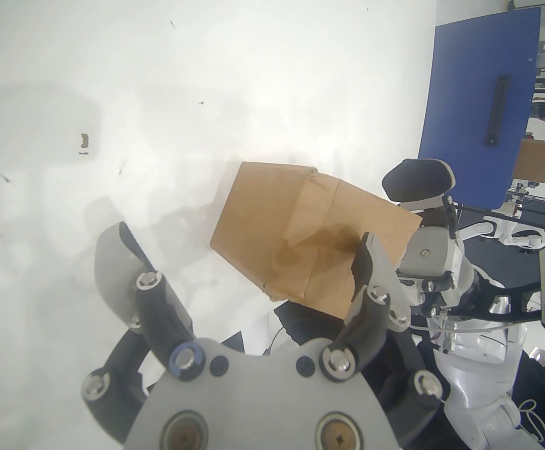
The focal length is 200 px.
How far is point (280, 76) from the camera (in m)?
0.17
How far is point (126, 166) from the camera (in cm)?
12.7
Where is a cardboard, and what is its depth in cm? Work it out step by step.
Pixel: (292, 227)
Endpoints: (284, 299), (337, 178)
Apparent span = √((337 − 284)² + (299 − 178)²) = 132 px
Physical span ≈ 8.0 cm
Depth = focal length × physical span ÷ apparent span = 200 × 8.0 ÷ 132 = 12.1 cm
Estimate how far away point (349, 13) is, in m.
0.20
